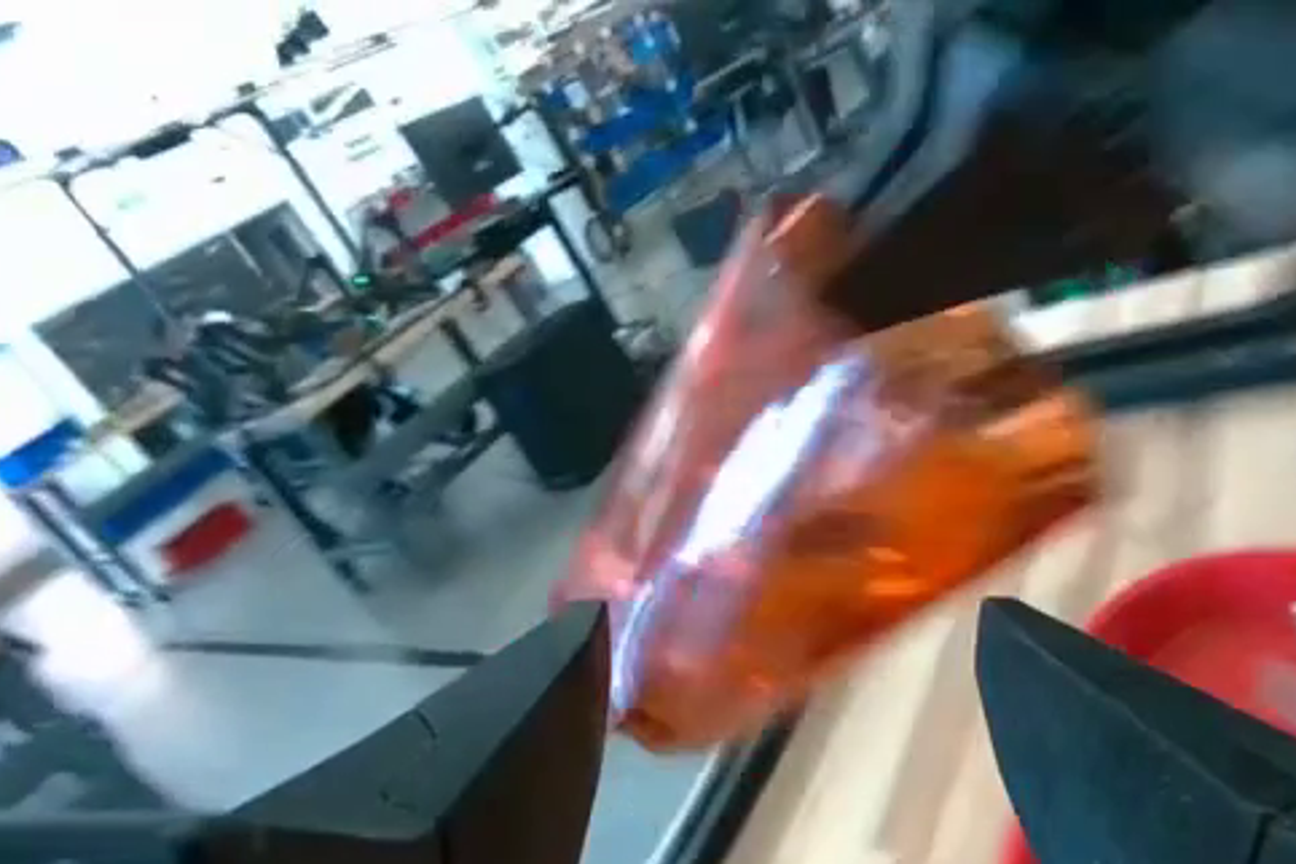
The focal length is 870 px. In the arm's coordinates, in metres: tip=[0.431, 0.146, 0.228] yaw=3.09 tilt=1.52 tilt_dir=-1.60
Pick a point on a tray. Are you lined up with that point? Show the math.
Tray: at (1198, 618)
Going straight down, the gripper lands: below the image
Gap right in the image ≈ 0.108 m
Gap up in the image ≈ 0.224 m
Image right, in the arm's axes = (cos(yaw), sin(yaw)) = (cos(3.09), sin(3.09)) = (-0.999, 0.052)
Image up, in the arm's axes = (-sin(yaw), cos(yaw)) = (-0.052, -0.999)
Move = gap right × image right + gap up × image up = 0.108 × (-0.999, 0.052) + 0.224 × (-0.052, -0.999) = (-0.120, -0.218) m
Goal = tip + move = (0.431, 0.146) + (-0.120, -0.218) = (0.311, -0.072) m
Length of the move = √((-0.120)² + (-0.218)²) = 0.249 m
Lined up (within 0.02 m)? 0.249 ≥ 0.02, so no
